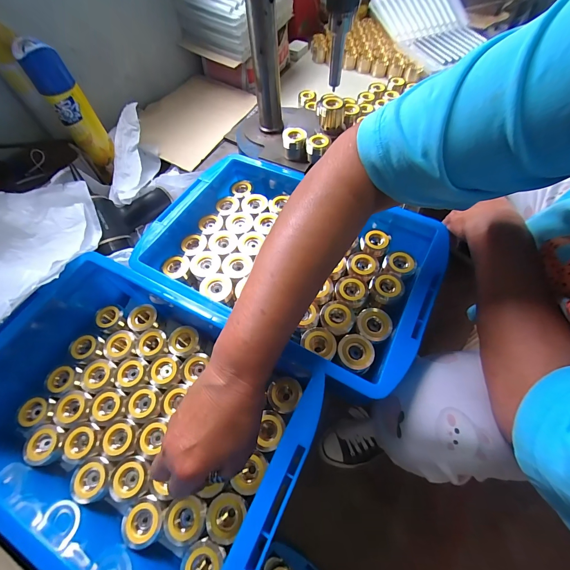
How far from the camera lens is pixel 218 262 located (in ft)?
1.292

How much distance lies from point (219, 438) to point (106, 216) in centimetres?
38.2

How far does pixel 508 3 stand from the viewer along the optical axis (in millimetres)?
767

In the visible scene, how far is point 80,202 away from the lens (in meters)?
0.421

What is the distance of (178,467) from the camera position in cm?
21.9

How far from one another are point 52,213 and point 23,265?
8.3cm

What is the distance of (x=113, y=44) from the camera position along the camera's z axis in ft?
1.944

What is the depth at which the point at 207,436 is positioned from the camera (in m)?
0.226

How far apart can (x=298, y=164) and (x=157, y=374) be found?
15.16 inches

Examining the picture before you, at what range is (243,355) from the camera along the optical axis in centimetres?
23.2

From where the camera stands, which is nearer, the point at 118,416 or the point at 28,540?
the point at 28,540

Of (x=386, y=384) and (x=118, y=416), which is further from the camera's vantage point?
(x=118, y=416)

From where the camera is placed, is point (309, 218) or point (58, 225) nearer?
point (309, 218)

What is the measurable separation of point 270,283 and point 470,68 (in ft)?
0.687

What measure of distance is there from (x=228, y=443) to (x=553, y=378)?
0.271 meters

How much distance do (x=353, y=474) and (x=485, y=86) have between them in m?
0.724

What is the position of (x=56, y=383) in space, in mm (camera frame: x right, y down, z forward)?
(-284, 122, 355)

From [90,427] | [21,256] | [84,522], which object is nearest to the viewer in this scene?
[84,522]

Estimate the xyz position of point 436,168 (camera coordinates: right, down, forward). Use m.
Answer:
(0.116, -0.089, 0.219)

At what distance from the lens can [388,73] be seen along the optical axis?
688mm

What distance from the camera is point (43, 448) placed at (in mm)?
320

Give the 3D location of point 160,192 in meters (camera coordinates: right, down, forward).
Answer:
(-0.221, -0.164, 0.508)

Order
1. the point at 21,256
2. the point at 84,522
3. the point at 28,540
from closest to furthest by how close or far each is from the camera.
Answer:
the point at 28,540 < the point at 84,522 < the point at 21,256
